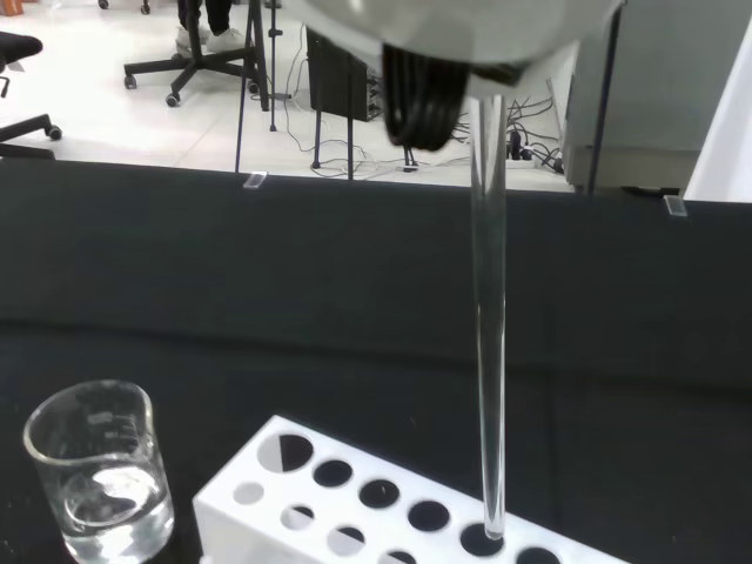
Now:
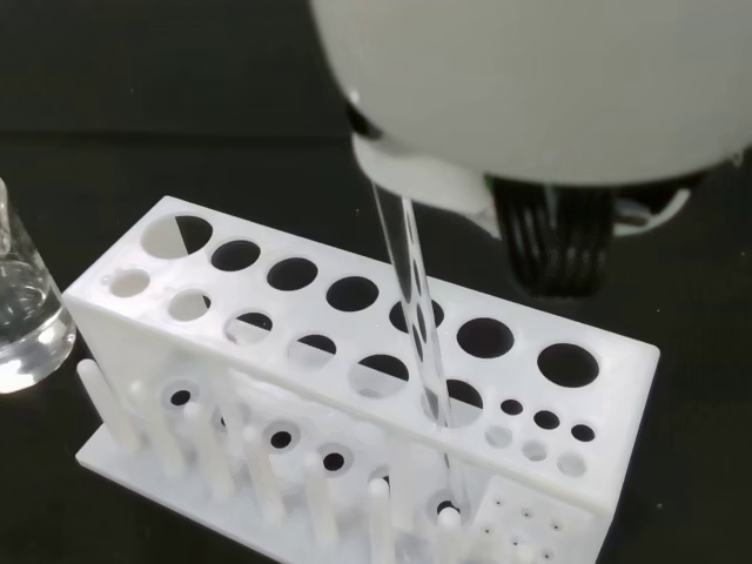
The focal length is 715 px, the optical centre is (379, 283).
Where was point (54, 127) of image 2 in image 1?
[157, 327]
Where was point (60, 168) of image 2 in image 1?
[161, 365]
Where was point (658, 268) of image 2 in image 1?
[676, 501]
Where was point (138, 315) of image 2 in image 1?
[253, 521]
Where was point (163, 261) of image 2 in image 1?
[275, 474]
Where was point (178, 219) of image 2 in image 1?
[282, 438]
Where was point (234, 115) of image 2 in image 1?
[309, 328]
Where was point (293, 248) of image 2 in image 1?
[379, 471]
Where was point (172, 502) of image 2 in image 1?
out of view
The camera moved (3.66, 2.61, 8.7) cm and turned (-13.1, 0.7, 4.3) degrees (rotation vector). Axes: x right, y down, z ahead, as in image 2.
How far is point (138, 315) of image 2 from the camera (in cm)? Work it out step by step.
Match in image 1: (253, 521)
Lens distortion: small
Without the rotation = (253, 521) rotated by (13.1, -0.7, -4.3) degrees = (262, 358)
Disparity in x = 262 - 138 = 124 px
Pixels from centre = 262 - 379 = -117 px
Depth = (focal length × move right - pixels from centre × move ahead) / disparity = (715 × 3.66 - (-117) × 8.7) / 124 = (2616.9 - (-1017.9)) / 124 = 3634.8 / 124 = 29.3 cm
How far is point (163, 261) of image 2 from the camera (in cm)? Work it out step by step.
Match in image 1: (275, 474)
Lens distortion: small
Without the rotation = (275, 474) rotated by (13.1, -0.7, -4.3) degrees = (278, 314)
Disparity in x = 278 - 163 = 115 px
Pixels from centre = 278 - 379 = -101 px
Depth = (focal length × move right - pixels from centre × move ahead) / disparity = (715 × 3.66 - (-101) × 8.7) / 115 = (2616.9 - (-878.7)) / 115 = 3495.6 / 115 = 30.4 cm
